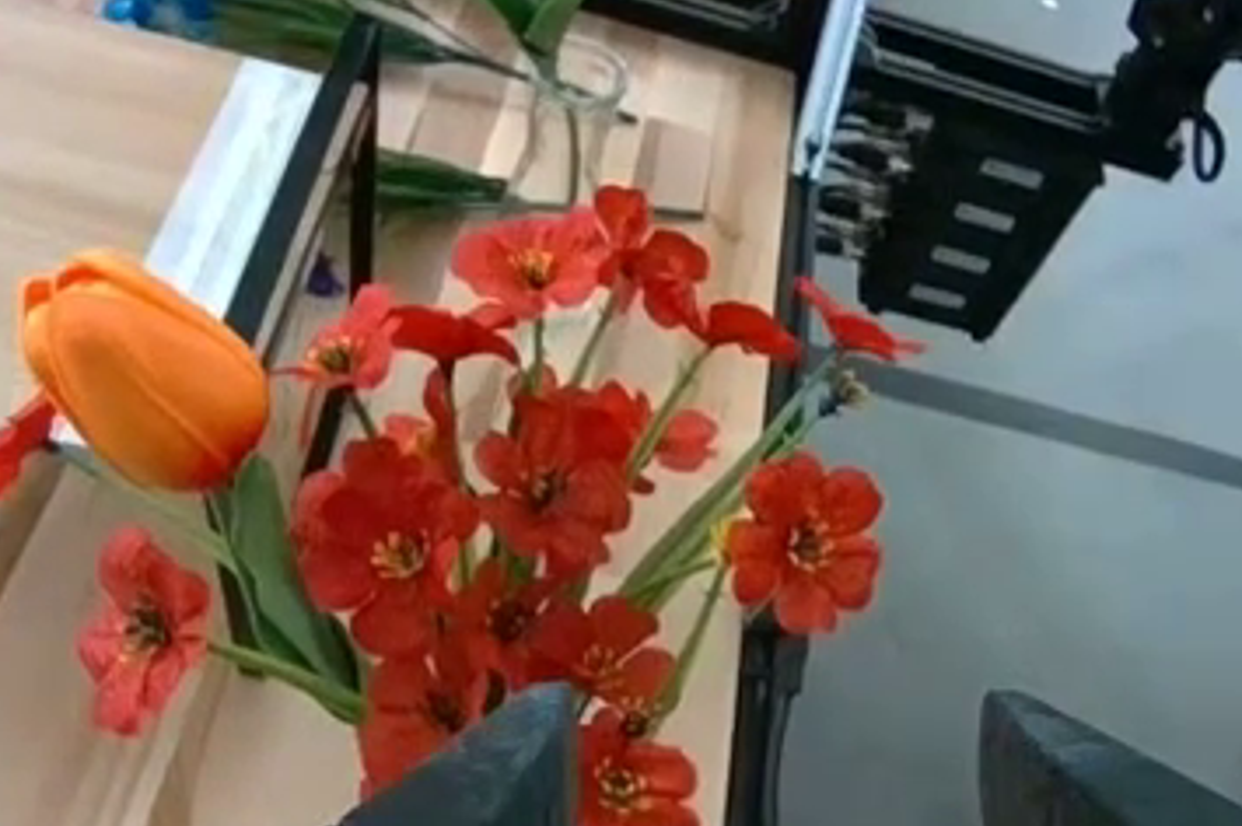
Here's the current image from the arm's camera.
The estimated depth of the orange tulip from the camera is 18.9 centimetres.
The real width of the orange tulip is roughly 2.9 centimetres.
